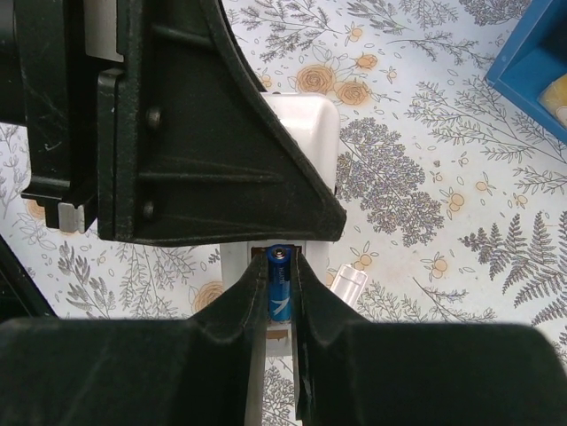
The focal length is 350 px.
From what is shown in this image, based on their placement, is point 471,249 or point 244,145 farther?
point 471,249

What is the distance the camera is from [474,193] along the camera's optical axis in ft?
0.98

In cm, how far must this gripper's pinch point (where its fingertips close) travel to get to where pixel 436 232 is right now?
19.5

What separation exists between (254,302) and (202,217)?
0.138ft

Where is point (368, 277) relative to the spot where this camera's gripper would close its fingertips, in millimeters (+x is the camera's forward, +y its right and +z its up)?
(142, 72, -31)

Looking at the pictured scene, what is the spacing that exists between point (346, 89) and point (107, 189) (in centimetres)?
29.6

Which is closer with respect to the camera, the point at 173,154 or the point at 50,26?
the point at 50,26

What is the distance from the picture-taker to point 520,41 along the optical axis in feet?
0.90

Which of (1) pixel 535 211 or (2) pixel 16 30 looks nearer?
(2) pixel 16 30

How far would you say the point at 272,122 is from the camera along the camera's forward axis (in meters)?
0.11

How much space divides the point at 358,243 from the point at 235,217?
0.20 metres

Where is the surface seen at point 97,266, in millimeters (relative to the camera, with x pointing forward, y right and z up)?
(327, -177, -47)

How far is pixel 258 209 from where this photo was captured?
125mm

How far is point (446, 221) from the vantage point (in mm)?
295

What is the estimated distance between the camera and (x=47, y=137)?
0.09m

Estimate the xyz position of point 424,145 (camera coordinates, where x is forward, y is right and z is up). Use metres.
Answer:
(0.317, 0.129, 0.065)

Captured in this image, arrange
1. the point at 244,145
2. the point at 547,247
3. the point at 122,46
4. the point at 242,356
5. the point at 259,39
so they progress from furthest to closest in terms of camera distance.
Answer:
1. the point at 259,39
2. the point at 547,247
3. the point at 244,145
4. the point at 122,46
5. the point at 242,356

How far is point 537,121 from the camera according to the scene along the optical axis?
30.7cm

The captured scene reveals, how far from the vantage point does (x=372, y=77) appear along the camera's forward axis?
0.34m

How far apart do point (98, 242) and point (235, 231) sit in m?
0.27

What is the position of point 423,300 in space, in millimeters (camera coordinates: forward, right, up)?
(280, 113, -67)

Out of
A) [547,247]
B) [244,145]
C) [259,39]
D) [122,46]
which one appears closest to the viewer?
[122,46]

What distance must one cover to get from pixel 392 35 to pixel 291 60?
0.352ft

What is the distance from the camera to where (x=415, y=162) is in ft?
1.03

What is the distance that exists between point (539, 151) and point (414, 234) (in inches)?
5.27

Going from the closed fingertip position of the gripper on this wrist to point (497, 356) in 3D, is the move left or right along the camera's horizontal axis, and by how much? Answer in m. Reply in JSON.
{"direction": "right", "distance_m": 0.021}

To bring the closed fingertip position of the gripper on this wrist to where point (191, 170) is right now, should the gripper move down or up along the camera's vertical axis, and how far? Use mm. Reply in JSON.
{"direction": "up", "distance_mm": 33}
